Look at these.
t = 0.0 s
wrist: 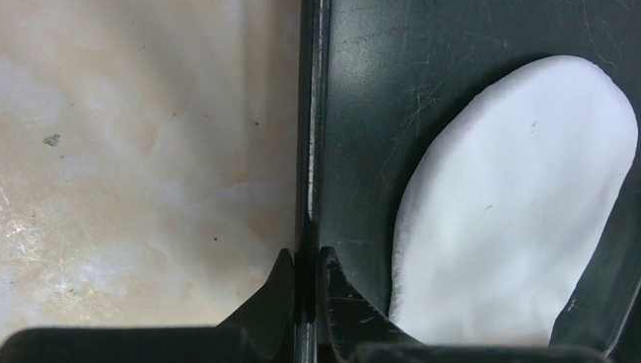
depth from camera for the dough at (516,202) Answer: 172 millimetres.
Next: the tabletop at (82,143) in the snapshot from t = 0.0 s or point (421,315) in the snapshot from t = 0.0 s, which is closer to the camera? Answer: The tabletop at (82,143) in the snapshot from t = 0.0 s.
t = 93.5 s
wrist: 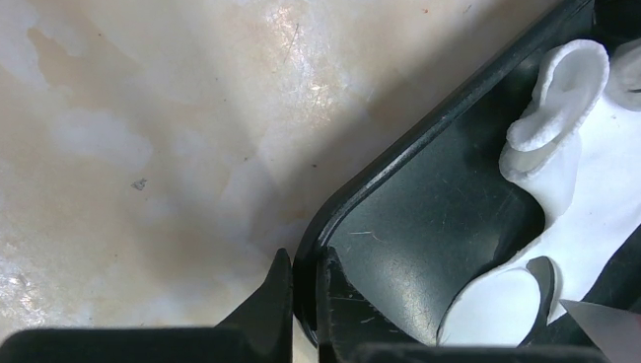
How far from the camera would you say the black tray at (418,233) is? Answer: 175 millimetres.
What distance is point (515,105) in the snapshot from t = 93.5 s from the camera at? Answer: 179 millimetres.
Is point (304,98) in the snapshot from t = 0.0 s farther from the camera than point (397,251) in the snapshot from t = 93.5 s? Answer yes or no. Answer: No.
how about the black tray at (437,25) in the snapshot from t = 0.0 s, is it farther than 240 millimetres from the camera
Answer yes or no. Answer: No.
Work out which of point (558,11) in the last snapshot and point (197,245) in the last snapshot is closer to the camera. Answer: Point (197,245) in the last snapshot.
